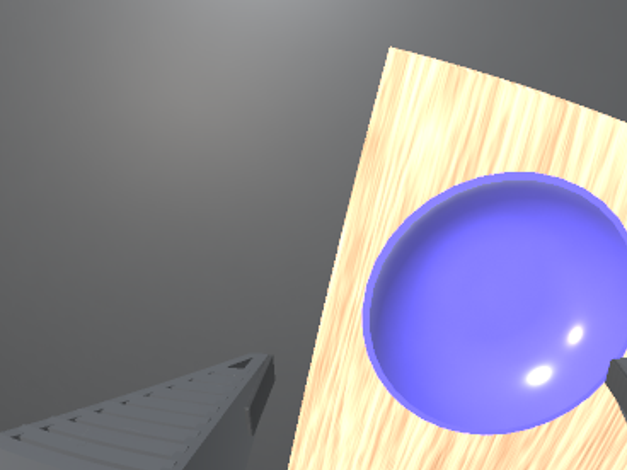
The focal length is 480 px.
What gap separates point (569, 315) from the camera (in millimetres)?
201

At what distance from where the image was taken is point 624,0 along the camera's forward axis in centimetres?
69.7

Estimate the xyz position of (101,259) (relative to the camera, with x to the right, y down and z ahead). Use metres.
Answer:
(-0.478, 0.056, 1.012)

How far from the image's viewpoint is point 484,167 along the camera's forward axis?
0.197m

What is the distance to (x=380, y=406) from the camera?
9.34 inches

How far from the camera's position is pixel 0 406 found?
122.9 centimetres

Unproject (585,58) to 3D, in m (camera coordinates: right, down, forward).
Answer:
(0.492, -0.330, 0.745)

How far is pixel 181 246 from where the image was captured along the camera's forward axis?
3.181 ft

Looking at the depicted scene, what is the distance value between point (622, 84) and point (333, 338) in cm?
83.6

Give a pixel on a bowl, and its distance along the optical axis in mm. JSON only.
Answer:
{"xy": [501, 303], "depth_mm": 208}

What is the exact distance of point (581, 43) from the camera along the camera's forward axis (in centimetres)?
73.8

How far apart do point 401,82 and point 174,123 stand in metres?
0.789

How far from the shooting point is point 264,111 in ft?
2.852
